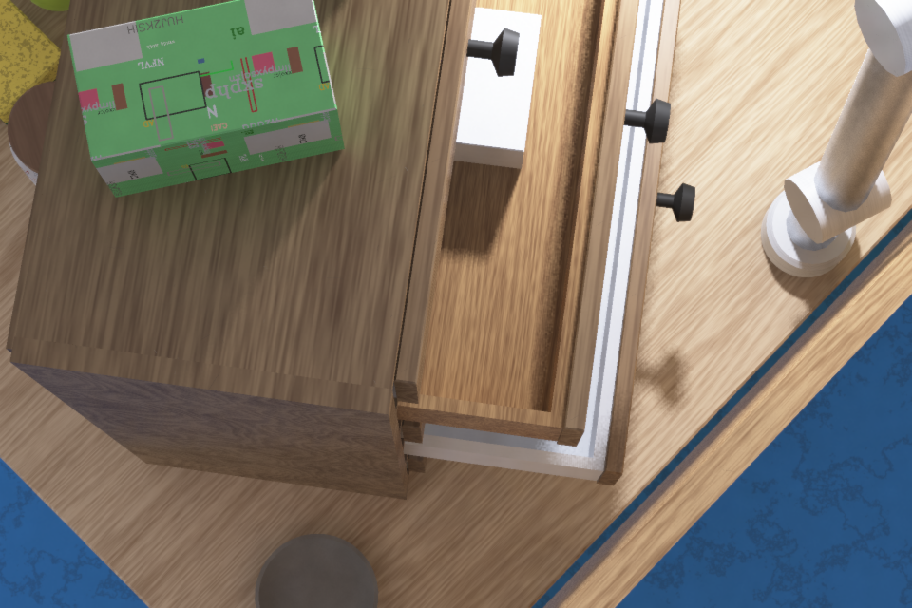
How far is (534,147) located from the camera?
1.234 meters

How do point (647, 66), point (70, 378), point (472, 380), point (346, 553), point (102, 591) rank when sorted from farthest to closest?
point (102, 591) > point (346, 553) > point (647, 66) > point (472, 380) > point (70, 378)

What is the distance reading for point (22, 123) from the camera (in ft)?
4.665

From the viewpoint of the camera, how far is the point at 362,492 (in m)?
1.476

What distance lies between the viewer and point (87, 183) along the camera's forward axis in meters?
1.042

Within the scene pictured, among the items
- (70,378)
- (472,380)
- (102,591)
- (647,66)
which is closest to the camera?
(70,378)

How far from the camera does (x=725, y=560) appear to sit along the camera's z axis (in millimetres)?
2286

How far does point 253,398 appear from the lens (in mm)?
1031

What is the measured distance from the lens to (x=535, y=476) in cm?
148.8

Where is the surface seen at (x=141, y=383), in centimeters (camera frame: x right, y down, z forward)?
(-16.5, 4.1, 103.4)

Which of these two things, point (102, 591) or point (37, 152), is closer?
point (37, 152)

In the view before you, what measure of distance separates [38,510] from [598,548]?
65.0 cm

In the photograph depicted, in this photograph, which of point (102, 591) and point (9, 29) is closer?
point (9, 29)

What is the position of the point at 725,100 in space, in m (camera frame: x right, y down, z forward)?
(0.211, -0.159, 1.545)

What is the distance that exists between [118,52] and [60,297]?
0.138m

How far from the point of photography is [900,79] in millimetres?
1136

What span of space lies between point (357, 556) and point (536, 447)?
17.2 cm

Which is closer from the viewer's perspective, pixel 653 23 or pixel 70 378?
pixel 70 378

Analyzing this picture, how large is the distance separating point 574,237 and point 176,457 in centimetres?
39.4

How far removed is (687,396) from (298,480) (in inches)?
11.85

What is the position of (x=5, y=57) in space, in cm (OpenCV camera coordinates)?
(-34.6, -18.9, 151.7)

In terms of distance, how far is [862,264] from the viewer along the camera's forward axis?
7.722 ft

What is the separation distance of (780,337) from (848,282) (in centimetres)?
87.0
